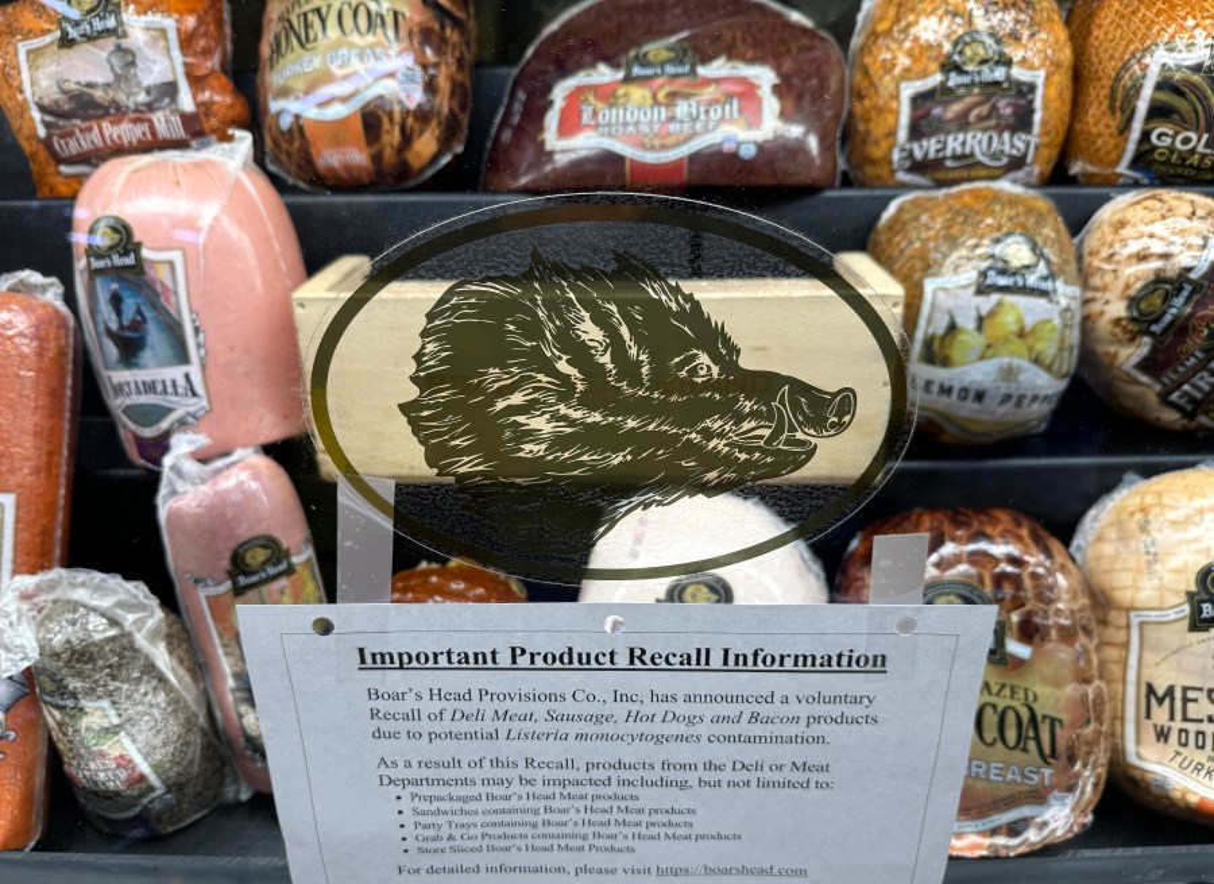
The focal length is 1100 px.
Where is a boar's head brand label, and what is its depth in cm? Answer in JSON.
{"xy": [142, 332], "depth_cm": 57.5}
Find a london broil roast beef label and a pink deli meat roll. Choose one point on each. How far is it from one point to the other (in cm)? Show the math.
London broil roast beef label: at (662, 108), depth ≈ 56.4 cm
Pink deli meat roll: at (190, 300), depth ≈ 56.8 cm
Gap in the image plane ≈ 26.3 cm
Depth gap = 56.8 − 56.4 = 0.4 cm
Total distance = √(gap in the image plane² + depth gap²) = √(26.3² + 0.4²) = 26.3 cm
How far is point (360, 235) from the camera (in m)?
0.52
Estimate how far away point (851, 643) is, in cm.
57.1
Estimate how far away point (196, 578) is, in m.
0.70
